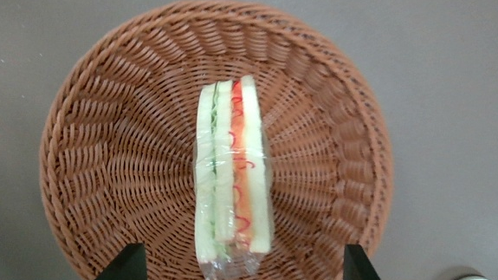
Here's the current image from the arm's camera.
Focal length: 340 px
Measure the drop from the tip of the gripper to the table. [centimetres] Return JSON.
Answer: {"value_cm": 17.3}
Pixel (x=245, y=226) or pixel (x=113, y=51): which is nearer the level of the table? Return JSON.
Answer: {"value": "pixel (x=113, y=51)"}
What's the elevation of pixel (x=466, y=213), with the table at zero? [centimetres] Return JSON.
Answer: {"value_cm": 0.0}
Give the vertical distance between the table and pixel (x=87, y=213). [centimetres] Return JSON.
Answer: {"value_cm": 3.6}
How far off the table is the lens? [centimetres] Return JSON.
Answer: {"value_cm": 32.8}
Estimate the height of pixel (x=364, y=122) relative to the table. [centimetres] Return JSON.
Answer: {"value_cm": 5.6}
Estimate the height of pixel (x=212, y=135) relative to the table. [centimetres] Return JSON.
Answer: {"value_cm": 7.8}
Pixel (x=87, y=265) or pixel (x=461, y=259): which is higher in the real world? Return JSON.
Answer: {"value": "pixel (x=87, y=265)"}
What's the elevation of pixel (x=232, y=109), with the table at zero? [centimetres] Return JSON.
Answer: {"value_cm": 6.3}
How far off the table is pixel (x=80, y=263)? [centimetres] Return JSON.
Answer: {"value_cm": 5.6}
